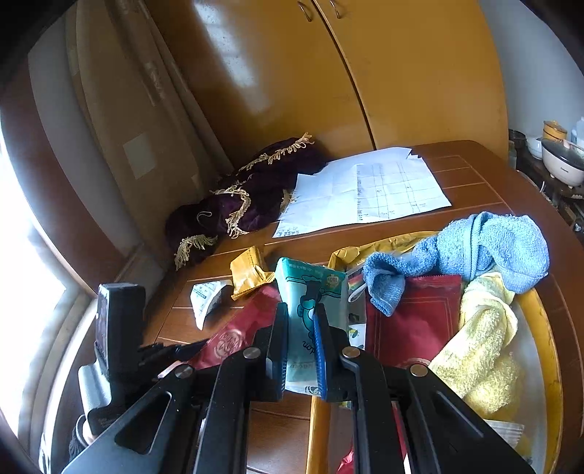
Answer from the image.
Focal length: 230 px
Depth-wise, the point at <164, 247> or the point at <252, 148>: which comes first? The point at <164, 247>
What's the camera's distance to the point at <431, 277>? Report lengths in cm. 16.1 cm
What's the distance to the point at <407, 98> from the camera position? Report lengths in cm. 38.7 cm
